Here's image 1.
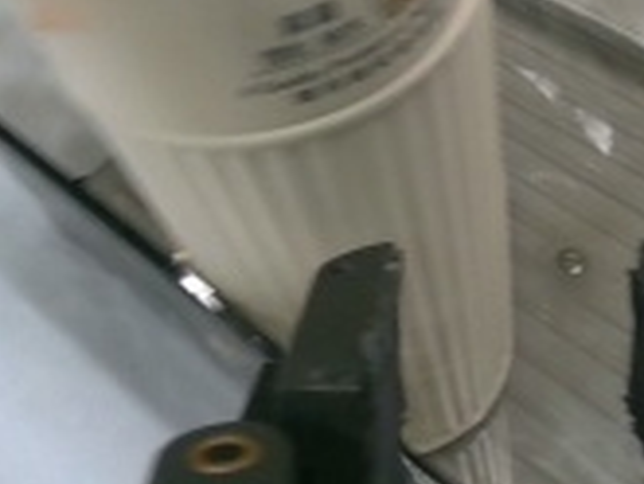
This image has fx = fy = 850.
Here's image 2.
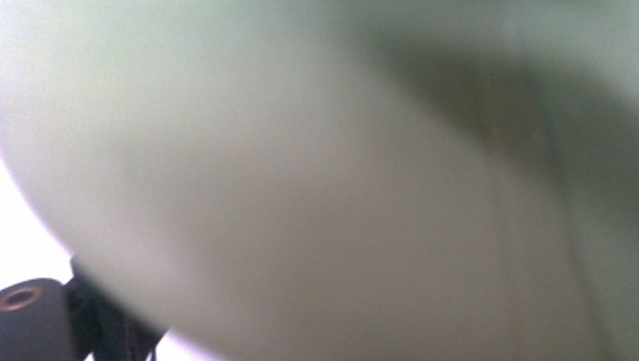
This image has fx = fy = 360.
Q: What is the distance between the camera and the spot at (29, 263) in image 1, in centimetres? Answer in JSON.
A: {"value_cm": 24.6}
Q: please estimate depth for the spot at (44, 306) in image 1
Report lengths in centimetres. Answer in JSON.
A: {"value_cm": 23.6}
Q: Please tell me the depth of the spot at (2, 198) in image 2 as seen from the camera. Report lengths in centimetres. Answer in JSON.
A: {"value_cm": 22.0}
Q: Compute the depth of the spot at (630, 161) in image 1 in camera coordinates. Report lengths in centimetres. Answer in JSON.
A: {"value_cm": 21.9}
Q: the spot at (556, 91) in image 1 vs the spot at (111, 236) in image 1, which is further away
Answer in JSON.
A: {"value": "spot at (556, 91) in image 1"}
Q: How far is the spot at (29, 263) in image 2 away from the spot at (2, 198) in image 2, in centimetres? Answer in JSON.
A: {"value_cm": 5.0}
